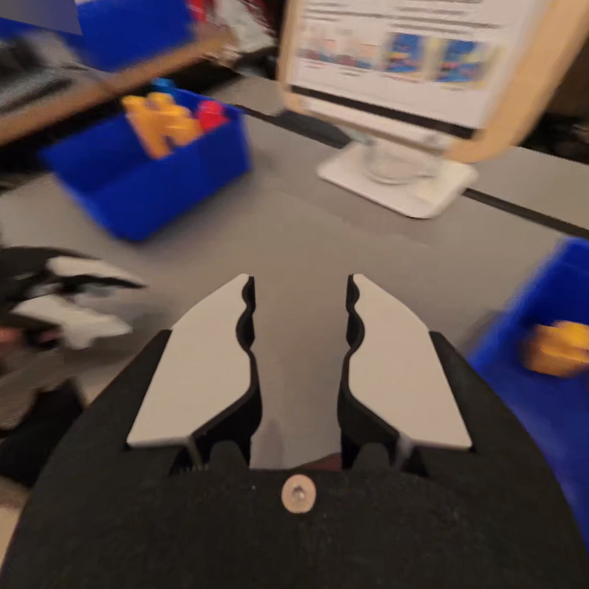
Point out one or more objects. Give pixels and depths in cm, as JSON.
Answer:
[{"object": "red block", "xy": [211, 113], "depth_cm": 45.3}, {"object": "blue bin", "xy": [154, 186], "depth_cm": 44.6}]

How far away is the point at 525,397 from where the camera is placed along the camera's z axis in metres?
0.266

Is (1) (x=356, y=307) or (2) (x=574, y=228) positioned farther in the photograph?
(2) (x=574, y=228)

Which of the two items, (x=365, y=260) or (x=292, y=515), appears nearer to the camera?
(x=292, y=515)

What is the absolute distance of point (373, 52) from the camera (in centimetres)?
34.4

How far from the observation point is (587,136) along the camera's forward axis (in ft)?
3.525

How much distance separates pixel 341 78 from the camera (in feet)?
1.236

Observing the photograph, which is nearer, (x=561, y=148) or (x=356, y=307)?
(x=356, y=307)

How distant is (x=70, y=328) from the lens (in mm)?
289

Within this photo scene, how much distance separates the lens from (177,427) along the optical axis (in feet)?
0.209

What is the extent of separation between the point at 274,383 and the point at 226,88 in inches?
34.82

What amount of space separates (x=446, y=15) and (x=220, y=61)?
85.1 cm

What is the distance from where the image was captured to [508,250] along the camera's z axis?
0.373 meters

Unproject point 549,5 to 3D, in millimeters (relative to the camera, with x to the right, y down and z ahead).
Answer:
(223, -252, 244)

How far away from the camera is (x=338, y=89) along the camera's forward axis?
15.13 inches

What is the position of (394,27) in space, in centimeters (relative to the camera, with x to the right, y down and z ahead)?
(11.4, -30.2, 32.2)

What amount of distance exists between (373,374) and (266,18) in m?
1.666

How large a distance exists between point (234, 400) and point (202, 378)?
12 mm
